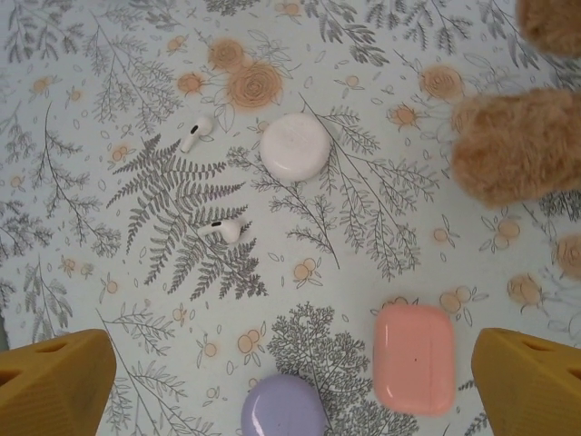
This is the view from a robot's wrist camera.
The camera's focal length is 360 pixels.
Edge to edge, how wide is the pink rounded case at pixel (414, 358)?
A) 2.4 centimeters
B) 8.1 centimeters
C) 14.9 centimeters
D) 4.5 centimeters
D
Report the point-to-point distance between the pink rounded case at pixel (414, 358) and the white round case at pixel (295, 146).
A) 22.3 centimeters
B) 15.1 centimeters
B
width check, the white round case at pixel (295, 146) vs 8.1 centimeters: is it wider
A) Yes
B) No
B
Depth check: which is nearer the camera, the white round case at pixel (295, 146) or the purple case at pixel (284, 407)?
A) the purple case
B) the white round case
A
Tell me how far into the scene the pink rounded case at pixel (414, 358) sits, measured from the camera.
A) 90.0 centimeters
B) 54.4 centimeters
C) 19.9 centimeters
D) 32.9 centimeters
C
